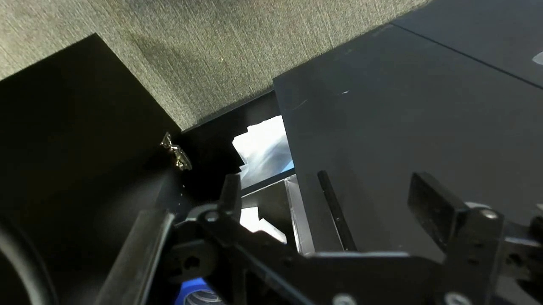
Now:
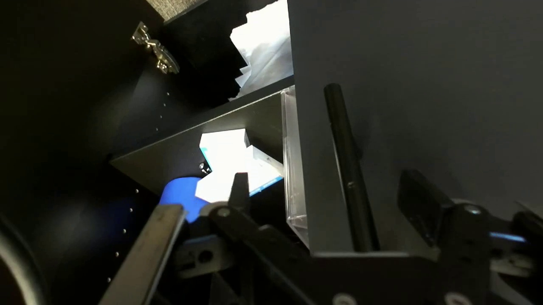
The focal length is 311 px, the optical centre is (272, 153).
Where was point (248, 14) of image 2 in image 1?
[248, 127]
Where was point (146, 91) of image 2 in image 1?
[169, 183]
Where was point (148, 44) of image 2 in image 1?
[171, 148]
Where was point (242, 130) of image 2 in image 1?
[255, 208]
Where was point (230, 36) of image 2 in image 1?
[232, 142]
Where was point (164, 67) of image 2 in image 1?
[181, 165]
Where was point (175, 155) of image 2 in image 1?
hidden
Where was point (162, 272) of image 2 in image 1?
on the gripper
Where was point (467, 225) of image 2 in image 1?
on the gripper
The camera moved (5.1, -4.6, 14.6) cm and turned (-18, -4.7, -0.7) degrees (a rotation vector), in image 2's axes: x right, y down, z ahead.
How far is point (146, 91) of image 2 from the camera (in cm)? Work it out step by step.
Match in image 1: (169, 183)
Lens distortion: small
With the camera's turn undone = (169, 183) rotated by (18, 4.7, 0.7) degrees = (195, 83)
Disparity in x = 195 - 146 = 49 px
Pixels from centre = 195 - 272 = -77 px
Depth = (focal length * move right - pixels from centre * move ahead) / disparity = (311 * 5.1 - (-77) * 14.6) / 49 = (1586.1 - (-1124.2)) / 49 = 2710.3 / 49 = 55.3 cm
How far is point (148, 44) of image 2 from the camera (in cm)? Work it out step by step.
Match in image 1: (171, 148)
Lens distortion: small
With the camera's turn undone = (171, 148) rotated by (18, 4.7, 0.7) degrees = (195, 47)
Disparity in x = 195 - 148 = 47 px
Pixels from centre = 195 - 272 = -77 px
Depth = (focal length * move right - pixels from centre * move ahead) / disparity = (311 * 5.1 - (-77) * 14.6) / 47 = (1586.1 - (-1124.2)) / 47 = 2710.3 / 47 = 57.7 cm
